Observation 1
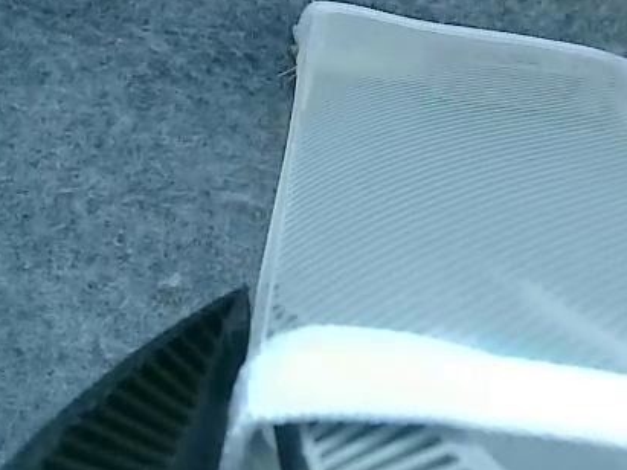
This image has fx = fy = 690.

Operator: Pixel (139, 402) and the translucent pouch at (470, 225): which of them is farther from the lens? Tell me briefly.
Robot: I think the translucent pouch at (470, 225).
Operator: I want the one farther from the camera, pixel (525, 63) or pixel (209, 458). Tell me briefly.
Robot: Probably pixel (525, 63).
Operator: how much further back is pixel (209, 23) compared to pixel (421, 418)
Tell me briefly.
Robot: I'd say 17.5cm.
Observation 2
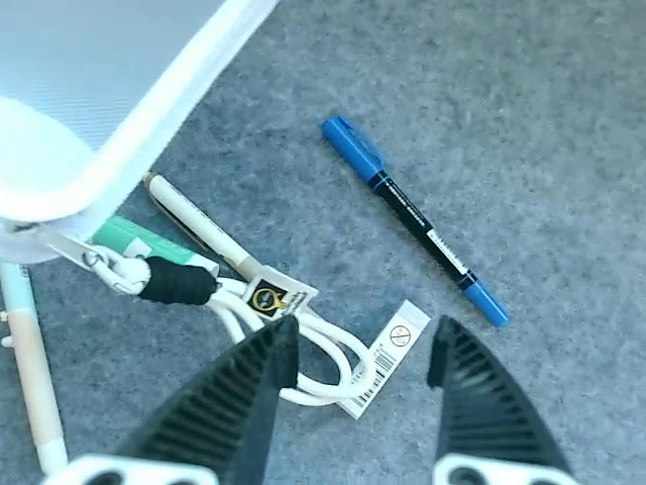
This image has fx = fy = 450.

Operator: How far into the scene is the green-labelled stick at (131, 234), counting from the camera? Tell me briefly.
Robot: The green-labelled stick at (131, 234) sits about 22.4cm away.
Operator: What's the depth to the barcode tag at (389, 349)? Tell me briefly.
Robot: I'd estimate 21.9cm.
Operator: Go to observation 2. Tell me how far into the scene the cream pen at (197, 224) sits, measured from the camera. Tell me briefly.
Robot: Somewhere near 23.4cm.
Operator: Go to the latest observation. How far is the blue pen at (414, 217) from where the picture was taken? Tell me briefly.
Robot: About 23.8cm.
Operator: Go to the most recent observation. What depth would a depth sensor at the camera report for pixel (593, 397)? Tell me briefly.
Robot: 23.4cm, roughly.
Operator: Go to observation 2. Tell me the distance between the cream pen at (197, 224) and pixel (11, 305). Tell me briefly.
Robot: Close to 9.7cm.
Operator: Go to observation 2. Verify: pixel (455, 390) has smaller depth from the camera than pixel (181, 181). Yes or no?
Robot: Yes.
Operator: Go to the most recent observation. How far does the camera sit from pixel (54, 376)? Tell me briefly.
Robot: 22.9cm, roughly.
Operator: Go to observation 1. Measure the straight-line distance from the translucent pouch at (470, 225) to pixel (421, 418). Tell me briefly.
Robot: That's roughly 16.0cm.
